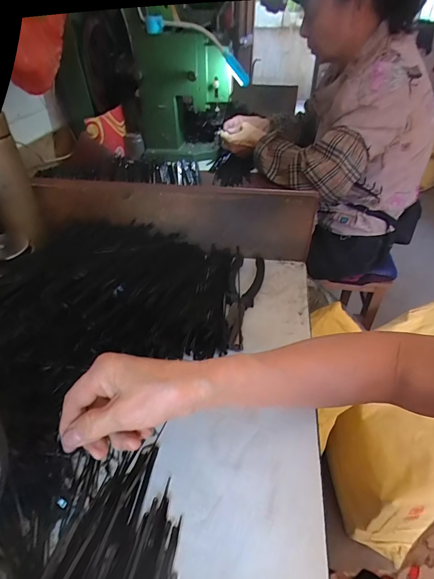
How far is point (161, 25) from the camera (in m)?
0.76
